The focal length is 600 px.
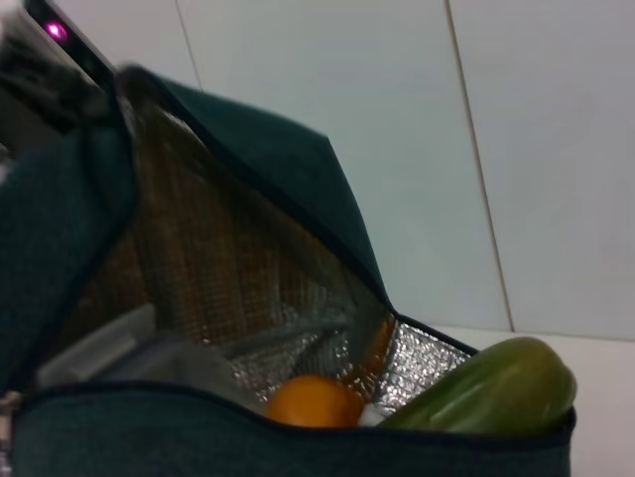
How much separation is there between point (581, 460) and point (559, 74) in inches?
10.56

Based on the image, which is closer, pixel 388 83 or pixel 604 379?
pixel 604 379

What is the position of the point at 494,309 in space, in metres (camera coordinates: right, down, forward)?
(0.157, 0.063, 0.554)

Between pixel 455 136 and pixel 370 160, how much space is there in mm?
103

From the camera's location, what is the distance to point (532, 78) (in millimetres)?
460

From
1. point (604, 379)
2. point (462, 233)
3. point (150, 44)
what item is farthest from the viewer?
point (150, 44)

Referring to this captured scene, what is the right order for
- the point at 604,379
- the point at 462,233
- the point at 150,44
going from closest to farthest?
the point at 604,379
the point at 462,233
the point at 150,44

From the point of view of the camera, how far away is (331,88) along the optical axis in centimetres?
60.5

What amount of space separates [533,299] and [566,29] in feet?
0.725

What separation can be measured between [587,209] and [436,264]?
16.0 cm

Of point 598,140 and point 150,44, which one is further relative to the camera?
point 150,44

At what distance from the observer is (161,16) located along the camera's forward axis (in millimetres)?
779

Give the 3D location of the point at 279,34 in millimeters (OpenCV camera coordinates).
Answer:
(-47, -217, 634)

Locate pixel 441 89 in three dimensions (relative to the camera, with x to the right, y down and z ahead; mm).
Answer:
(100, -129, 517)

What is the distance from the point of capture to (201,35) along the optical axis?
732mm

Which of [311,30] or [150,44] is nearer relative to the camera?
[311,30]

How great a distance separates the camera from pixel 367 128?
1.931ft

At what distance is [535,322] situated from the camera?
52.9 centimetres

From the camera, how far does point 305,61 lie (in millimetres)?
619

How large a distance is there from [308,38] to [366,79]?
8.4 cm

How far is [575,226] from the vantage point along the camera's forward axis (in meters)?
0.473

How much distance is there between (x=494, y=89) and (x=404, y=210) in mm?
150

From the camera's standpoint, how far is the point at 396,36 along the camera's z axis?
532mm
